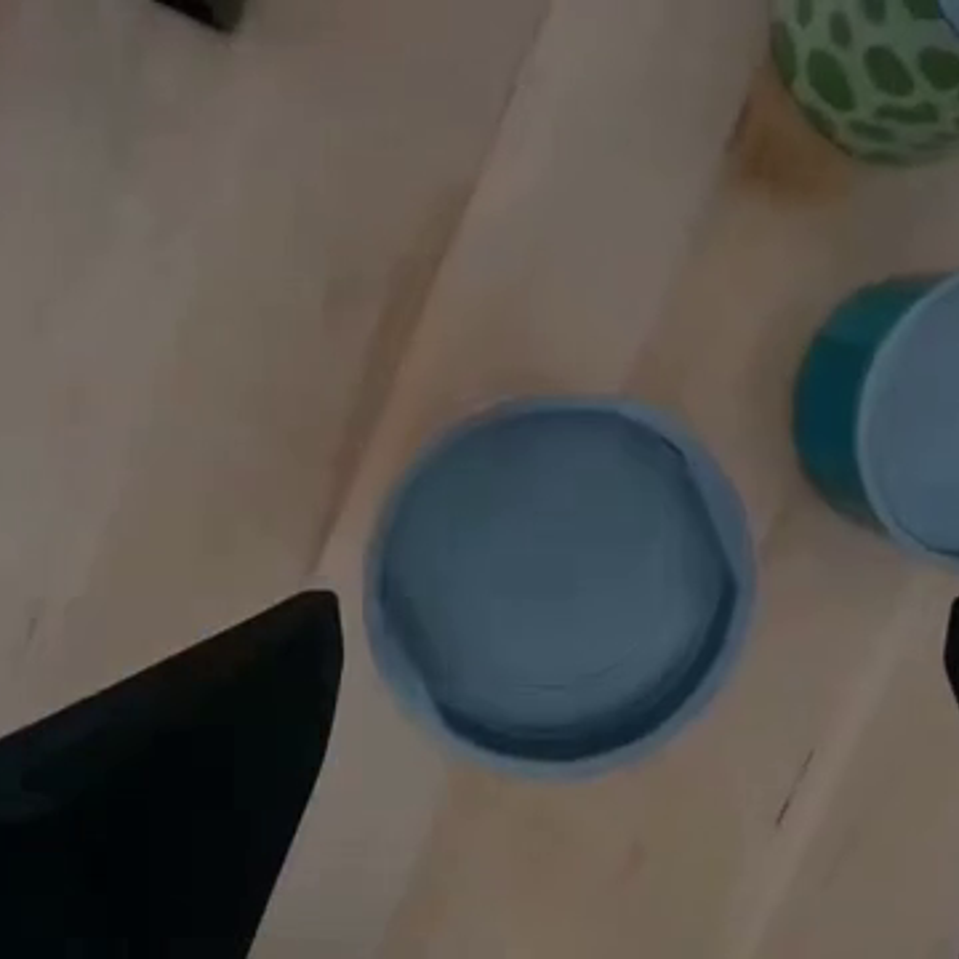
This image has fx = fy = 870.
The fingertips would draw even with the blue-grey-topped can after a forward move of 3.8 cm.
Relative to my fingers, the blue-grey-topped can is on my left.
